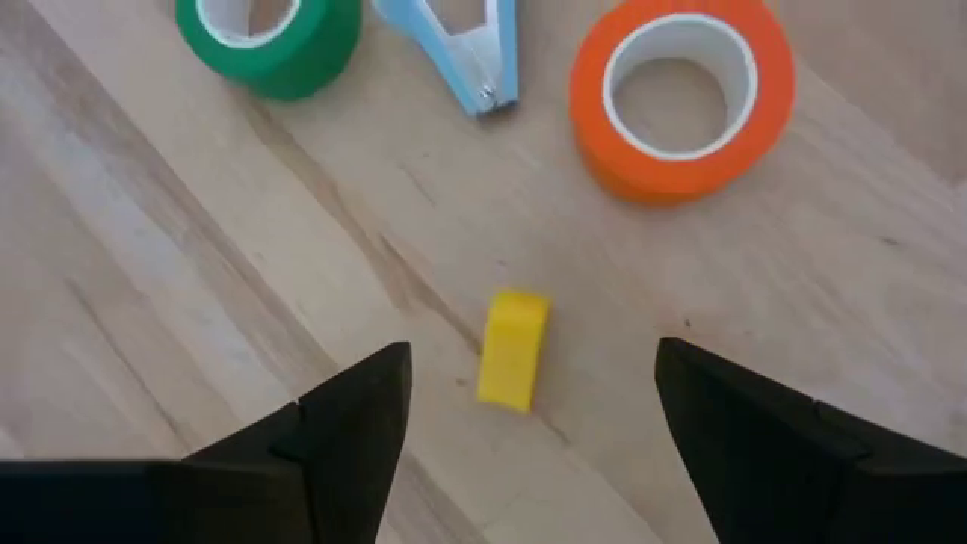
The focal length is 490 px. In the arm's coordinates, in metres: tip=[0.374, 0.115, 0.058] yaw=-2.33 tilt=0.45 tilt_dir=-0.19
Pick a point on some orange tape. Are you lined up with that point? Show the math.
Orange tape: pixel (716, 32)
Where the gripper would land: (563, 332)
Gap right in the image ≈ 0.046 m
Gap up in the image ≈ 0.089 m
Image right, in the arm's axes = (cos(yaw), sin(yaw)) = (cos(-2.33), sin(-2.33)) = (-0.688, -0.725)
Image up, in the arm's axes = (-sin(yaw), cos(yaw)) = (0.725, -0.688)
Move = gap right * image right + gap up * image up = 0.046 * (-0.688, -0.725) + 0.089 * (0.725, -0.688) = (0.033, -0.095) m
New position = tip + move = (0.374, 0.115) + (0.033, -0.095) = (0.407, 0.020) m
Distance to move = sqrt(0.033^2 + (-0.095)^2) = 0.101 m
Lined up (within 0.02 m)? 0.101 >= 0.02, so no
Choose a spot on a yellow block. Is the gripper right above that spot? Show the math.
Yellow block: pixel (519, 309)
Where the gripper would land: (563, 332)
Gap right in the image ≈ -0.012 m
Gap up in the image ≈ 0.010 m
Image right, in the arm's axes = (cos(yaw), sin(yaw)) = (cos(-2.33), sin(-2.33)) = (-0.688, -0.725)
Image up, in the arm's axes = (-sin(yaw), cos(yaw)) = (0.725, -0.688)
Move = gap right * image right + gap up * image up = -0.012 * (-0.688, -0.725) + 0.010 * (0.725, -0.688) = (0.016, 0.002) m
New position = tip + move = (0.374, 0.115) + (0.016, 0.002) = (0.390, 0.117) m
Distance to move = sqrt(0.016^2 + 0.002^2) = 0.016 m
Lined up (within 0.02 m)? 0.016 < 0.02, so yes
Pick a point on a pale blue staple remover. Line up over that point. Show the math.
Pale blue staple remover: pixel (475, 53)
Where the gripper would land: (563, 332)
Gap right in the image ≈ -0.027 m
Gap up in the image ≈ 0.092 m
Image right, in the arm's axes = (cos(yaw), sin(yaw)) = (cos(-2.33), sin(-2.33)) = (-0.688, -0.725)
Image up, in the arm's axes = (-sin(yaw), cos(yaw)) = (0.725, -0.688)
Move = gap right * image right + gap up * image up = -0.027 * (-0.688, -0.725) + 0.092 * (0.725, -0.688) = (0.085, -0.044) m
New position = tip + move = (0.374, 0.115) + (0.085, -0.044) = (0.459, 0.071) m
Distance to move = sqrt(0.085^2 + (-0.044)^2) = 0.096 m
Already lined up (within 0.02 m)? 0.096 >= 0.02, so no
